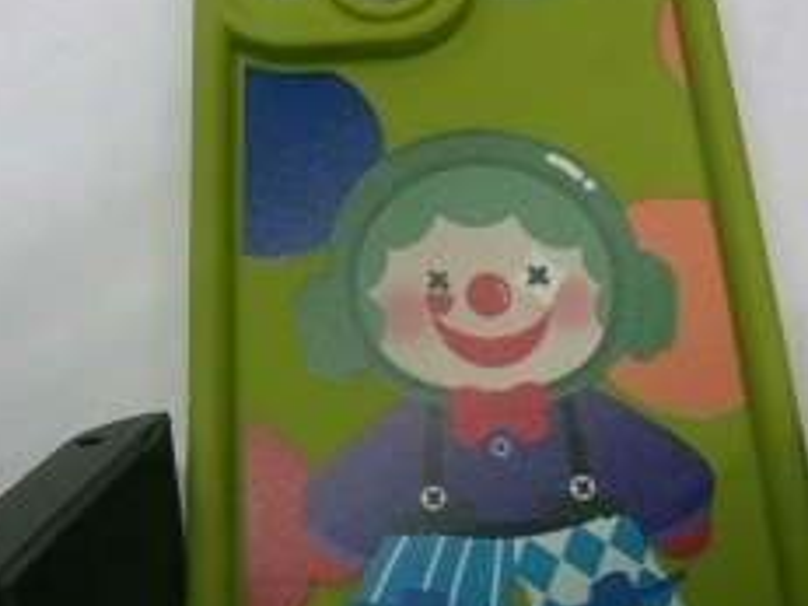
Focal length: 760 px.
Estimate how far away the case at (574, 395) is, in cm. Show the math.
True size ≈ 7.3 cm
Edge pixels: (194, 395), (792, 395)
Size in pixels = 792 − 194 = 598 px
Distance from the camera = focal length × true size / size in pixels = 760 × 7.3 / 598 = 9.3 cm
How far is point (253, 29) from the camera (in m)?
0.108
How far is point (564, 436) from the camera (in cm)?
9.4
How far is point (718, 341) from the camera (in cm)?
9.9
